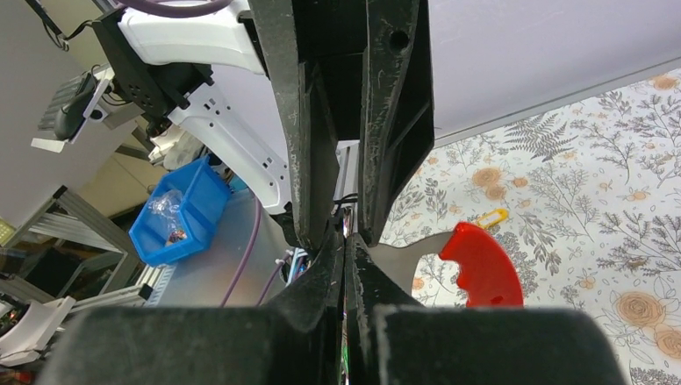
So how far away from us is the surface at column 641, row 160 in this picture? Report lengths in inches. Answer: 19.5 inches.
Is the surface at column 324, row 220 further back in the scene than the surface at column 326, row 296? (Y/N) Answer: Y.
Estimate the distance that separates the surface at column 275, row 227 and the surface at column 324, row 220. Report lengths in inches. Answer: 25.2 inches.
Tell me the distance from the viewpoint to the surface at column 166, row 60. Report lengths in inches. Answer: 15.5 inches.
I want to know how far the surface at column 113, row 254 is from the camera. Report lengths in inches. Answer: 98.5 inches.
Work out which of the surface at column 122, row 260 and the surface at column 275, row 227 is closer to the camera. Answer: The surface at column 275, row 227.
